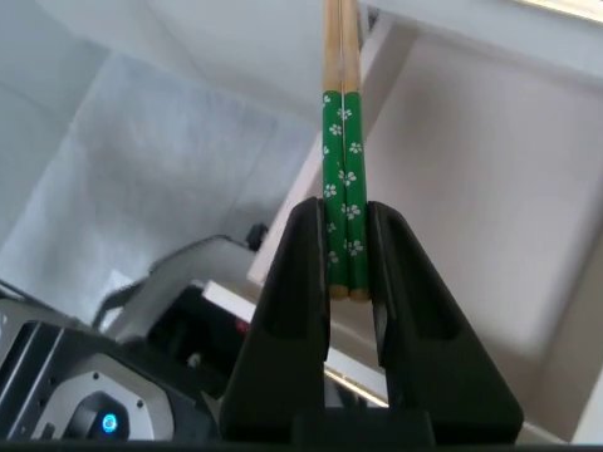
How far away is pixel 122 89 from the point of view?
1143 mm

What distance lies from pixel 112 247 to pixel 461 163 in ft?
2.943

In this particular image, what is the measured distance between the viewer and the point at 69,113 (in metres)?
1.142

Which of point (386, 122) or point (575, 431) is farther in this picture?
point (386, 122)

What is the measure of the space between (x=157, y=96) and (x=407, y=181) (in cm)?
81.6

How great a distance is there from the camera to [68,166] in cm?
114.9

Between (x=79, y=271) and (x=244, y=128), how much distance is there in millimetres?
585

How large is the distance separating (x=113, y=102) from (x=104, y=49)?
0.469 feet

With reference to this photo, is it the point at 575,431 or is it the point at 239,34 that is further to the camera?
the point at 239,34

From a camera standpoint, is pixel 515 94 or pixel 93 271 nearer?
pixel 515 94

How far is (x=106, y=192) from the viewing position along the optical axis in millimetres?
1105

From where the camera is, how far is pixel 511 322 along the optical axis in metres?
0.513

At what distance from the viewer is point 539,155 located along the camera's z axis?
520mm

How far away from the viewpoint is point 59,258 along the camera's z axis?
113.8 cm

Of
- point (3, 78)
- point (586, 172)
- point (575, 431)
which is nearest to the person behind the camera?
point (575, 431)

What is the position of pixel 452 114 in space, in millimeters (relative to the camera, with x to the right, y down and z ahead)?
(207, -152, 554)

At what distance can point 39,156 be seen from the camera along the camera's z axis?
1127mm

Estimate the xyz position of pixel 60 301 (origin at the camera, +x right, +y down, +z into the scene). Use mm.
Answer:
(-650, 206, 1130)

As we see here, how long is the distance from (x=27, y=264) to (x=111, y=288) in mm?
292

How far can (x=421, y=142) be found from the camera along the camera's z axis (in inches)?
22.25

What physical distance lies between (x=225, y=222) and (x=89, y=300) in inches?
17.22

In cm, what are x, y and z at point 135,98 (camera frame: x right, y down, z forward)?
(-45.2, -34.8, 113.0)

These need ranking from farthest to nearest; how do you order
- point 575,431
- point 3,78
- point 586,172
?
point 3,78 → point 586,172 → point 575,431
